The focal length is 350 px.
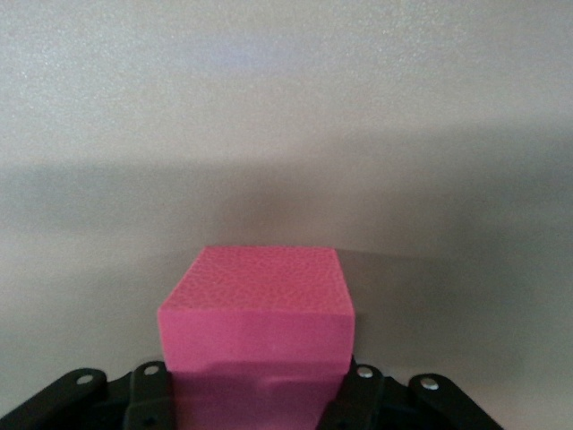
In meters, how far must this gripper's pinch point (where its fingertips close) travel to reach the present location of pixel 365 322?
0.049

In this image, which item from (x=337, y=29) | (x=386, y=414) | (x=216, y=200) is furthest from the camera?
(x=216, y=200)

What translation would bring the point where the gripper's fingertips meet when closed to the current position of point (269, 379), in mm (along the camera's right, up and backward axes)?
(4, 12, 57)

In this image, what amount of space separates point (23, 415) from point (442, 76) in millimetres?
175

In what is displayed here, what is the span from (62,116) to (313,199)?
0.110 m

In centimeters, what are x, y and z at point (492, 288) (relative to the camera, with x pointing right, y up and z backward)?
(9.6, -3.3, -16.2)

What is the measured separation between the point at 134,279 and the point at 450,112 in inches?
6.21

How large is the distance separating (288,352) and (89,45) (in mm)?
136

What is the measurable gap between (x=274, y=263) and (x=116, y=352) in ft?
0.342

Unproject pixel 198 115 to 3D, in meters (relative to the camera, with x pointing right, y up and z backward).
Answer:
(-0.037, 0.042, -0.141)

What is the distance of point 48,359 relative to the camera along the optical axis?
0.579 ft

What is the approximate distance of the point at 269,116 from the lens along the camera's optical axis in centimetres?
14.1

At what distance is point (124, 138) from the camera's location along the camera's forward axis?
0.144 metres

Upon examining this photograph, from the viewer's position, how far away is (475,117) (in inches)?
5.52

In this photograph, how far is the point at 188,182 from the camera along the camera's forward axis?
149 millimetres

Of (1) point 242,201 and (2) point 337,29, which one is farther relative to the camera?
(1) point 242,201

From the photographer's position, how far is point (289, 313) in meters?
0.101

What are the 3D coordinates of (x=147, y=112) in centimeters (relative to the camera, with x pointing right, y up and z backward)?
(-5.8, 4.3, -14.1)

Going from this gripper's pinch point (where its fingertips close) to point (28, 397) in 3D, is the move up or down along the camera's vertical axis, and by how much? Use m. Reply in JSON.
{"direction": "down", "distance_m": 0.033}

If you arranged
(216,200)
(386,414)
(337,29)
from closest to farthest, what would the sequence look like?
(386,414) < (337,29) < (216,200)

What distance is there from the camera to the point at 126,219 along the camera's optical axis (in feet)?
0.506

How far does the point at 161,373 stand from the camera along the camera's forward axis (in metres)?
0.111

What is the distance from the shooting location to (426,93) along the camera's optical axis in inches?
5.43

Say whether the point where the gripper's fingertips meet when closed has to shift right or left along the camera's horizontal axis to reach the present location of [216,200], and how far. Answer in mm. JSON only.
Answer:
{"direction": "left", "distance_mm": 22}

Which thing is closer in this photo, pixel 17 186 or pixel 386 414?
pixel 386 414

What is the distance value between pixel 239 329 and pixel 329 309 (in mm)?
27

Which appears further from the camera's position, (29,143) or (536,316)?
(536,316)
